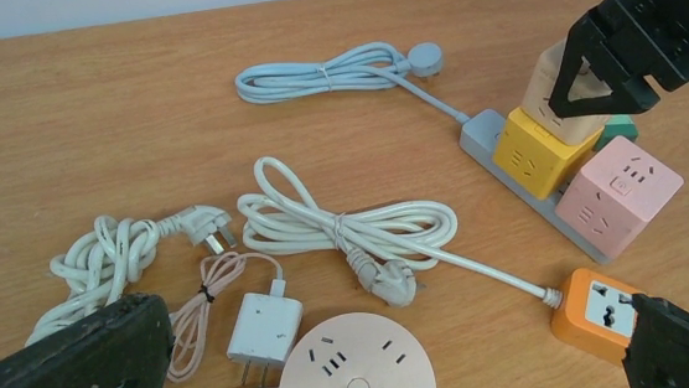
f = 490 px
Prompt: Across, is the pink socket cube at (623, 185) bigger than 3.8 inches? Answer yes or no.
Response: no

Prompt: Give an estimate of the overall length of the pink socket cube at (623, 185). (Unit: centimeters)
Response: 8.0 centimeters

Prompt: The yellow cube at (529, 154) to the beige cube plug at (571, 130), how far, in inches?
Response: 1.7 inches

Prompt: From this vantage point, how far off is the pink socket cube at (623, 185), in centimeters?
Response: 35.1 centimeters

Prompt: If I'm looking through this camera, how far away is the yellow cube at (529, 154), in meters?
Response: 0.390 meters

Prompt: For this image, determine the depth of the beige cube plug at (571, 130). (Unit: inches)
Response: 14.1 inches

